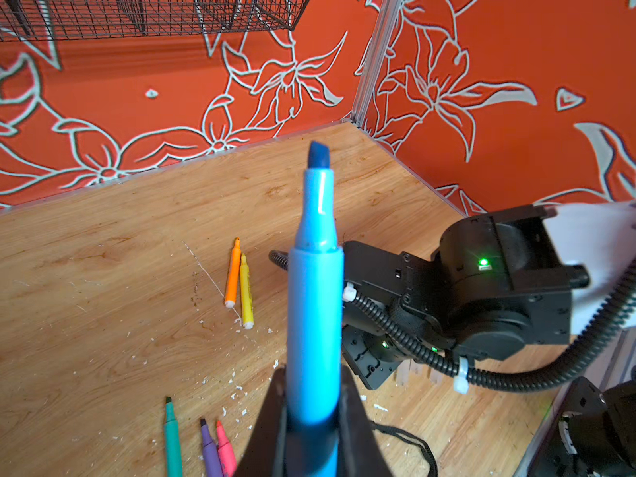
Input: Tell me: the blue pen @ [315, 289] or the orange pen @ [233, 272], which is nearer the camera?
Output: blue pen
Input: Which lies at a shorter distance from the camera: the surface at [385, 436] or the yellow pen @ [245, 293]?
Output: surface at [385, 436]
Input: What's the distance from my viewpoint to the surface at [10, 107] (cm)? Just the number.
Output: 37.4
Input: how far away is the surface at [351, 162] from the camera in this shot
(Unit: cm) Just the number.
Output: 69.0
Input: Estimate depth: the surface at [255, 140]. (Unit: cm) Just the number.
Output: 69.3
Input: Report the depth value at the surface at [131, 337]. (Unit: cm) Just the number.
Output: 35.7
